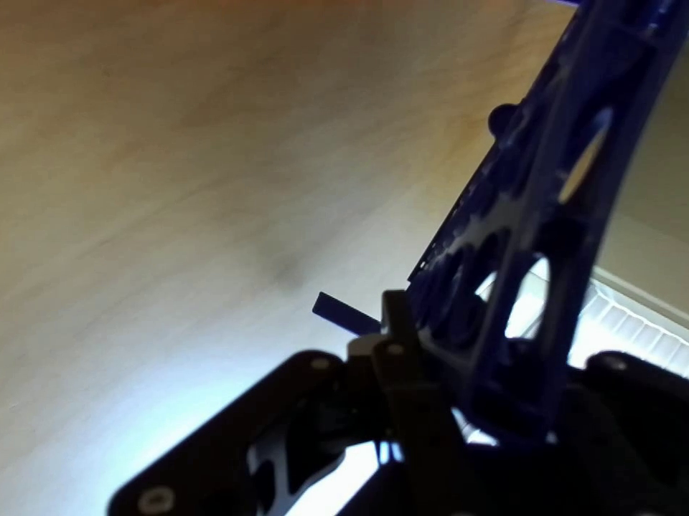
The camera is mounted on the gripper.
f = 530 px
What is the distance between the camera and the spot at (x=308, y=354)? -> around 4.8 inches
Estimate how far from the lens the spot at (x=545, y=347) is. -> around 4.1 inches
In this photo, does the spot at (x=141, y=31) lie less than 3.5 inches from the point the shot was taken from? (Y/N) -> N
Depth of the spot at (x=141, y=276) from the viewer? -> around 9.6 inches
